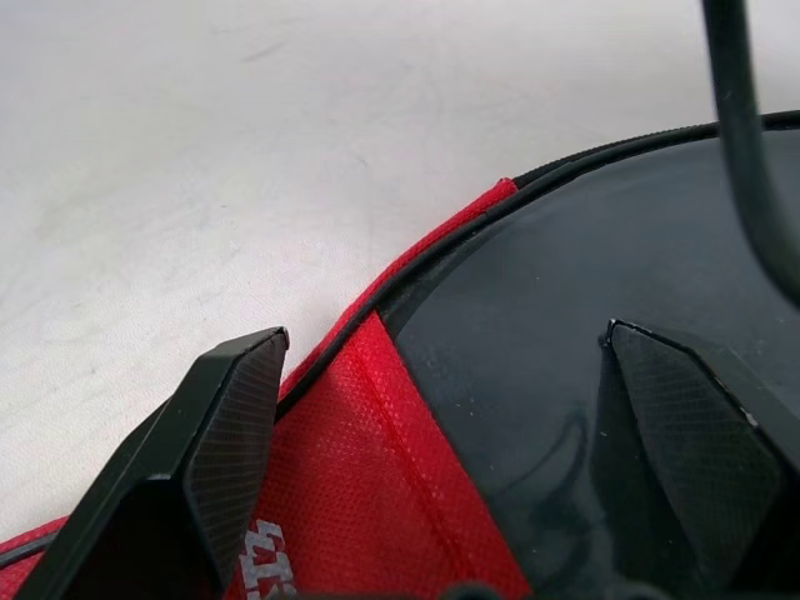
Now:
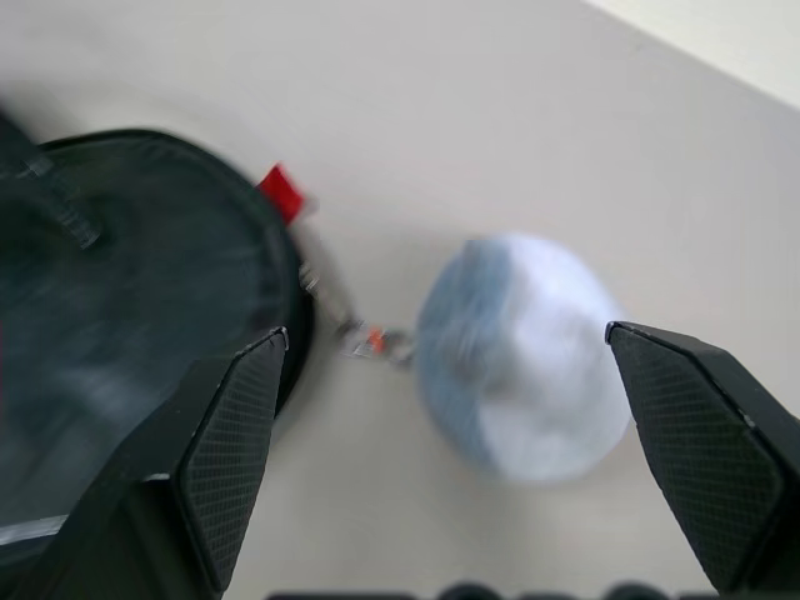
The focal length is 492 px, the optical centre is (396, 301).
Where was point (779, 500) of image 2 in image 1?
on the gripper
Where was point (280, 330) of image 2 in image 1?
on the gripper
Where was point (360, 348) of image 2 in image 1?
out of view
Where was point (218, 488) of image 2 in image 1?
on the gripper
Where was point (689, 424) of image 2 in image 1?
on the gripper
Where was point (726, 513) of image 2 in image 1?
on the gripper
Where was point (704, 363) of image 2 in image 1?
on the gripper
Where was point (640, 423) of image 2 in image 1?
on the gripper
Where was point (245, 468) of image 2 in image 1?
on the gripper
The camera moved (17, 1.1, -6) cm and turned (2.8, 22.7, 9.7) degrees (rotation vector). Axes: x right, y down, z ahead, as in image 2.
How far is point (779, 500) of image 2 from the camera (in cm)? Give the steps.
In image 1: it moves with the camera, so can't triangulate
Depth: about 6.0 cm
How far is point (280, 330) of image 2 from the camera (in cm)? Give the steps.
In image 1: it moves with the camera, so can't triangulate
Depth: about 10.7 cm
